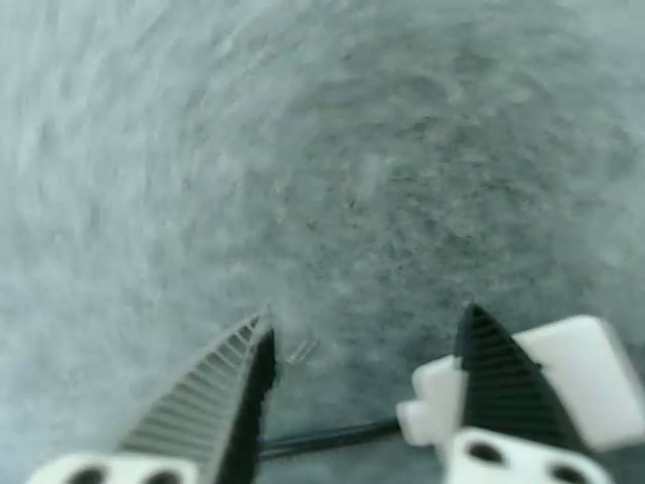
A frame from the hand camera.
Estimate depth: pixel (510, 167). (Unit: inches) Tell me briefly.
From the viewpoint of this photo, pixel (510, 167) is 5.8 in away.

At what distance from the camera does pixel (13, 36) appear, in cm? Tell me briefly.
Looking through the camera, pixel (13, 36) is about 21.9 cm away.

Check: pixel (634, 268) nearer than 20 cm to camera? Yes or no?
Yes

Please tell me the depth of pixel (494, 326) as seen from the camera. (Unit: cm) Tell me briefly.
Relative to the camera, pixel (494, 326) sits at a depth of 11.3 cm.

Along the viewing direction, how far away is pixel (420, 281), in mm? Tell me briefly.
Measured from the camera, pixel (420, 281) is 146 mm away.

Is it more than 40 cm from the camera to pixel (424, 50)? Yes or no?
No

